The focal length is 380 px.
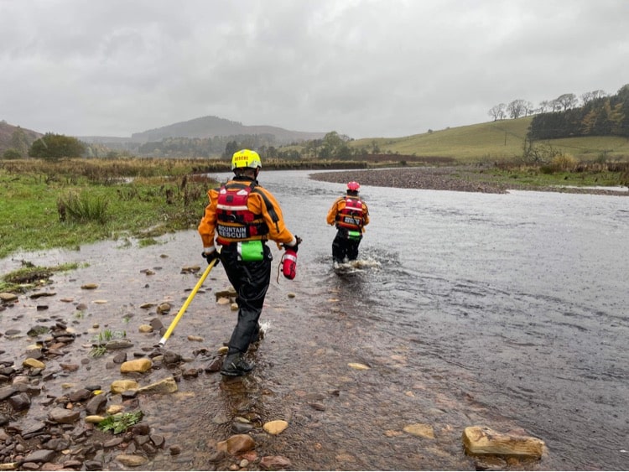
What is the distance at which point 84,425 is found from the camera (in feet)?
14.9

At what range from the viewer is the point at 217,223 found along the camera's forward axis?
6262 mm

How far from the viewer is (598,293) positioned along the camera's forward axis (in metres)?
10.4

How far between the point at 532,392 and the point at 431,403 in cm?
170

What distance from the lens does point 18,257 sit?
12.1 metres

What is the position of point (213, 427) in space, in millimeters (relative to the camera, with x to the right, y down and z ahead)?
(-1240, 2357, 4652)

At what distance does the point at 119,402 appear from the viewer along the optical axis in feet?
16.6

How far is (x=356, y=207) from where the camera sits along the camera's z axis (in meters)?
12.1

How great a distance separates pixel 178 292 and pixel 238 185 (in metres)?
4.87

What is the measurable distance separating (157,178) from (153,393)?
3840cm

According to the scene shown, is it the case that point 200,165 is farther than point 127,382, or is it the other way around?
point 200,165

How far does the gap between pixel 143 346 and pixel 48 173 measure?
39.3 meters

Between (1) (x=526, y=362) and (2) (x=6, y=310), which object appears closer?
(1) (x=526, y=362)

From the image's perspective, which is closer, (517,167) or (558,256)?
(558,256)

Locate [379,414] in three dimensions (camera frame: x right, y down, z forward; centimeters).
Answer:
(87, 238, 505)

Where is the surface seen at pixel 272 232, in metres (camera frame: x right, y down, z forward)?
(-0.65, -0.05, 5.97)

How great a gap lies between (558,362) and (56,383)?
8.08m

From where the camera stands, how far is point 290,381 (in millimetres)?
5801

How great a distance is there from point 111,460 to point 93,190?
27.6 metres

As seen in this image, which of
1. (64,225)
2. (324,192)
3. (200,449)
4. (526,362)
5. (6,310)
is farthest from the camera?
(324,192)

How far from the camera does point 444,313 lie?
8891mm

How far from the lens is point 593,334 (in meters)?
7.86

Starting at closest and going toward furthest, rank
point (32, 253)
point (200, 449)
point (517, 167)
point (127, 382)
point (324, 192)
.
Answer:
1. point (200, 449)
2. point (127, 382)
3. point (32, 253)
4. point (324, 192)
5. point (517, 167)
